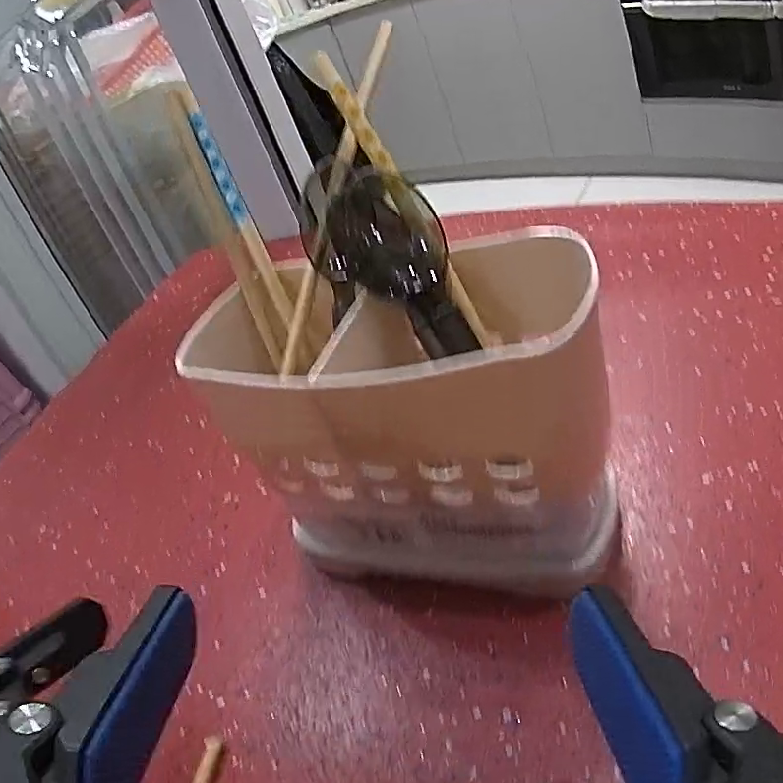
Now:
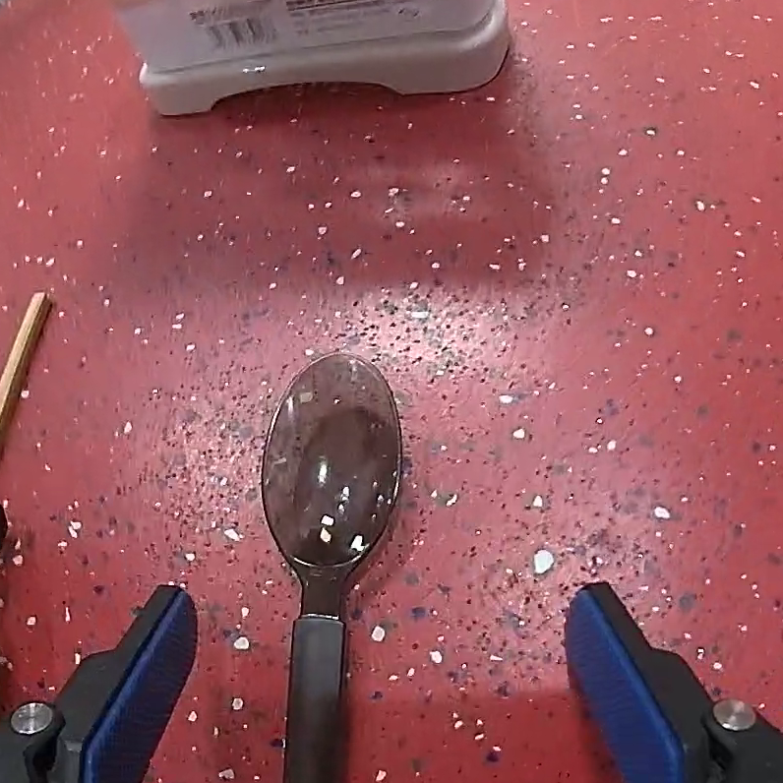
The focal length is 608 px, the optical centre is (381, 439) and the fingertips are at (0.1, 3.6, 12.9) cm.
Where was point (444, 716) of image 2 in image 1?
out of view
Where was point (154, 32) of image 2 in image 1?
[307, 515]
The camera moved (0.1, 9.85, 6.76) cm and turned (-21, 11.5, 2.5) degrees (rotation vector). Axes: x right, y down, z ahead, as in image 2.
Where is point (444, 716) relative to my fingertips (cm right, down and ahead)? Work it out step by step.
In image 1: out of view, so can't triangulate
Estimated depth ≈ 11.7 cm
Right of the camera ≈ 1.3 cm
Down from the camera ≈ 5.8 cm
Offset = (right, down, depth) - fingertips = (1.3, 5.8, 11.7) - (0.1, 3.6, 12.9) = (1.2, 2.2, -1.2) cm
Between the fingers? maybe
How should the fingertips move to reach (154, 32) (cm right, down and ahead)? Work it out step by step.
In image 1: (307, 515)
Lens distortion: too large to triangulate
Estimated depth ≈ 18.5 cm
Right of the camera ≈ -8.8 cm
Down from the camera ≈ -15.8 cm
Offset = (right, down, depth) - fingertips = (-8.8, -15.8, 18.5) - (0.1, 3.6, 12.9) = (-8.9, -19.4, 5.6) cm
Between the fingers? no
